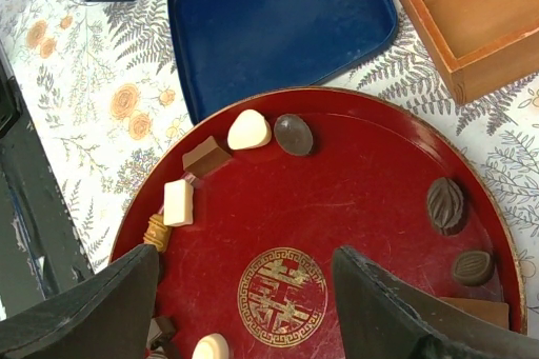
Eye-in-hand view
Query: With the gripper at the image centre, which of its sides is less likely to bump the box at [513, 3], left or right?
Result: left
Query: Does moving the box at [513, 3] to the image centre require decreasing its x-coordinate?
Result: yes
